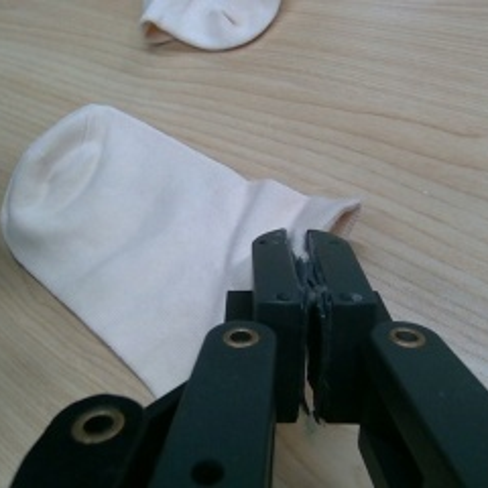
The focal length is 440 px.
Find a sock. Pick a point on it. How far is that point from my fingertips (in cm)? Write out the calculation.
Where the fingertips would meet: pixel (296, 269), depth ≈ 11.2 cm
Sock: pixel (216, 25), depth ≈ 23.5 cm
Forward = object depth − fingertip depth = 23.5 − 11.2 = 12.3 cm
Right of the fingertips ≈ -3.3 cm
Down from the fingertips ≈ -12.3 cm
Straight-line distance = √(forward² + right² + down²) = √(12.3² + (-3.3)² + (-12.3)²) = 17.7 cm
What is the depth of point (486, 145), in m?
0.168
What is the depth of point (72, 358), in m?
0.155
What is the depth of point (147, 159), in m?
0.193
